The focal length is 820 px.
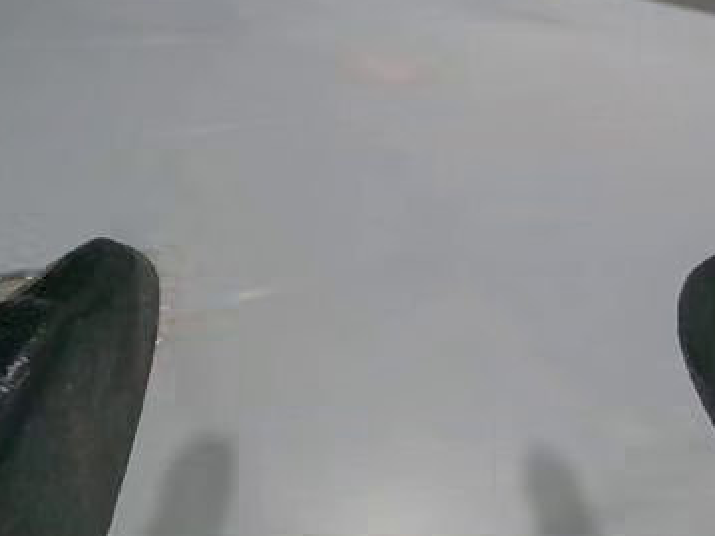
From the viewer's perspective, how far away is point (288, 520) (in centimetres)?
18.3

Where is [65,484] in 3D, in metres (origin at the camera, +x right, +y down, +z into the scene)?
(-0.026, 0.019, 0.073)

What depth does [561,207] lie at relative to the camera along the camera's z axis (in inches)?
13.56

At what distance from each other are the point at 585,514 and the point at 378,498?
0.050 m

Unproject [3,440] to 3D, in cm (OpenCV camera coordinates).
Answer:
(-2.7, 1.3, 6.4)

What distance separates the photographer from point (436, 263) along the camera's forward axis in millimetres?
287

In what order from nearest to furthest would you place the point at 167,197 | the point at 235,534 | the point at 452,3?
1. the point at 235,534
2. the point at 167,197
3. the point at 452,3

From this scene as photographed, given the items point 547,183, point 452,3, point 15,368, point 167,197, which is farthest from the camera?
point 452,3

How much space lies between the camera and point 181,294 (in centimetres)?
24.7

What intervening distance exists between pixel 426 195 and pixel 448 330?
93 mm

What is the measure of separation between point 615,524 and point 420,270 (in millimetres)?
111

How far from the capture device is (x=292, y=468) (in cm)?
19.6

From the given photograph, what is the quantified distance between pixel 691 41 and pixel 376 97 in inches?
15.02

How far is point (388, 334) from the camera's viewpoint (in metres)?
0.247

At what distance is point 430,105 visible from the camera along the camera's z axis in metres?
0.427

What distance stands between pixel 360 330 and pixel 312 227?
60mm

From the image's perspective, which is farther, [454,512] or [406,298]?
[406,298]

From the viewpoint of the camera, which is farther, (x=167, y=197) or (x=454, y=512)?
(x=167, y=197)

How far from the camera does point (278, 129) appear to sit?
0.368 meters

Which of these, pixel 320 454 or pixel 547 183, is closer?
pixel 320 454

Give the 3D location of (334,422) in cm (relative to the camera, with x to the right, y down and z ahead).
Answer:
(-0.6, 4.0, 21.2)

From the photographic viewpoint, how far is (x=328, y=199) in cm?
31.6

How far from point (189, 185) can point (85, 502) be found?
0.782ft
